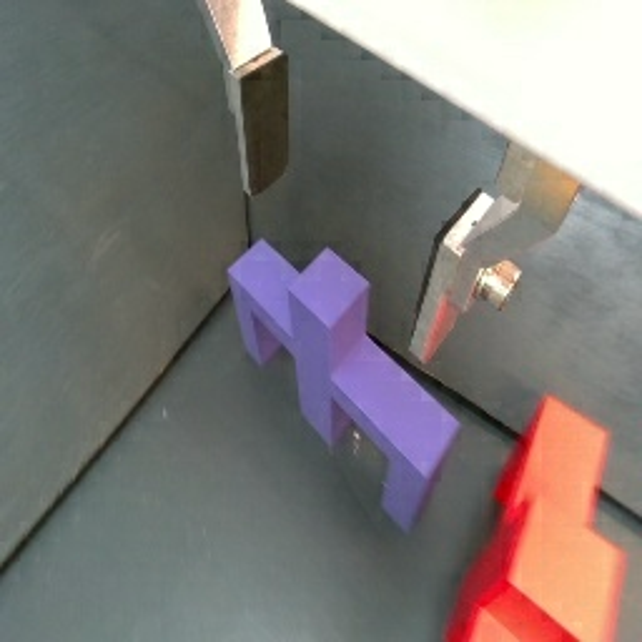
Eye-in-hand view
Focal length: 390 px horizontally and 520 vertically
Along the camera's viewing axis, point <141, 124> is 29.6 centimetres out.
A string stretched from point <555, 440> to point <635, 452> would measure 8.1 centimetres.
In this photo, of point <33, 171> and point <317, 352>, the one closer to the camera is point <317, 352>.
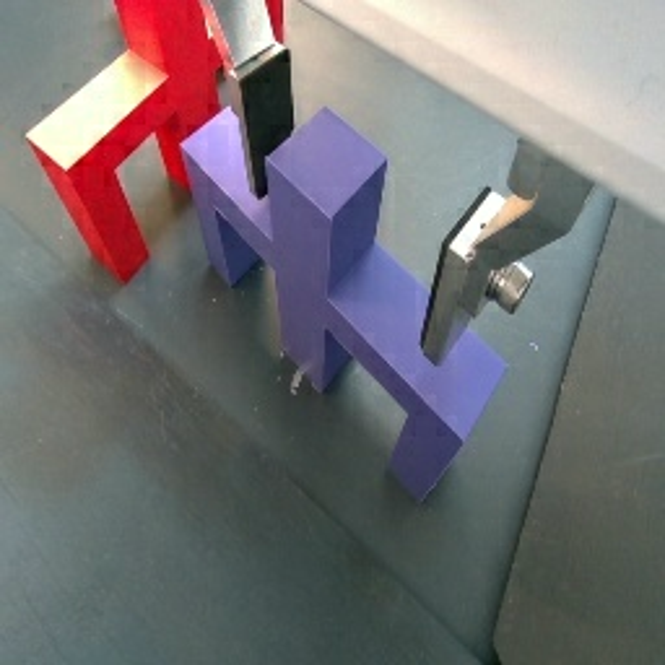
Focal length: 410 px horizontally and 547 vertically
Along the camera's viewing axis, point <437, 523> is 19.0 centimetres out.
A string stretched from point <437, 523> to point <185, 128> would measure 20.7 centimetres.
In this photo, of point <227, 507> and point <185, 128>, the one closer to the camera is point <227, 507>.
